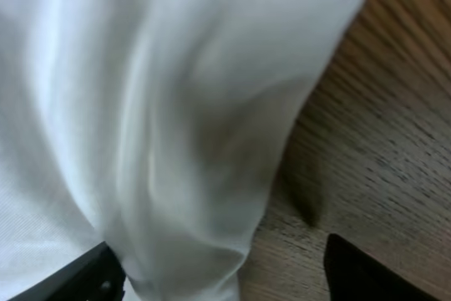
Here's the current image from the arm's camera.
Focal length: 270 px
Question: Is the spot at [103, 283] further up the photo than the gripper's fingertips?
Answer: no

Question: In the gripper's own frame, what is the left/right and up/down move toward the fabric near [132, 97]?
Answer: 2.5 cm to the left, 5.3 cm up

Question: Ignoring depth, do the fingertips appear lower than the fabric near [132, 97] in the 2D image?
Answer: yes

